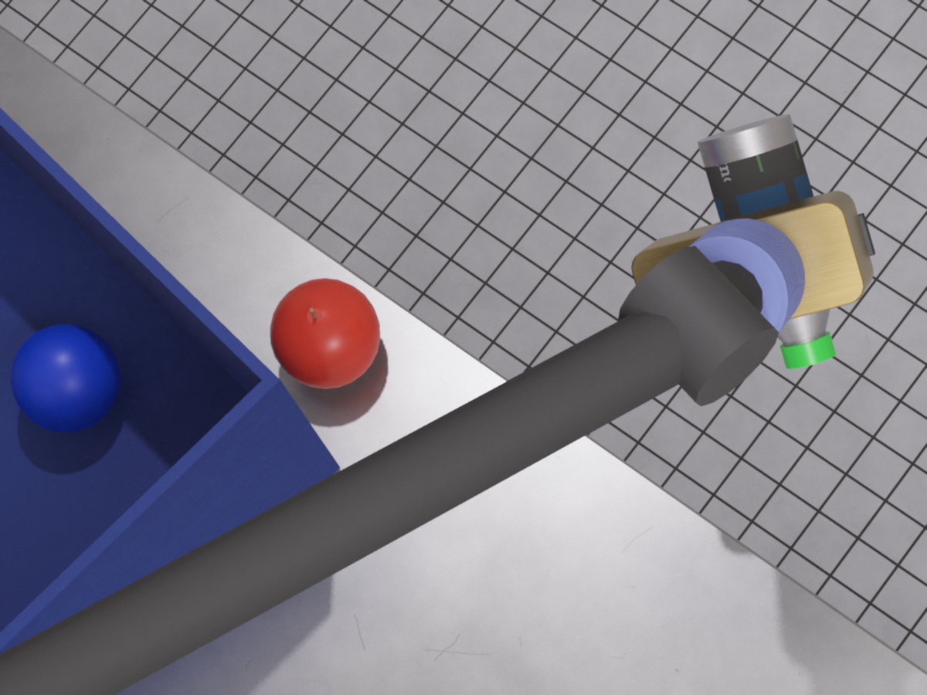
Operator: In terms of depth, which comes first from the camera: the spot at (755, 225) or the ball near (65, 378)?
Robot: the spot at (755, 225)
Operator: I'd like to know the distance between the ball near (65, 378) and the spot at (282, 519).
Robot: around 0.39 m
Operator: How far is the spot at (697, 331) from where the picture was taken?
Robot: around 1.07 m
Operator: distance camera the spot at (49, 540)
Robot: around 1.42 m
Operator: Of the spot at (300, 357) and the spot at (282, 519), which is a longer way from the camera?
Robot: the spot at (300, 357)
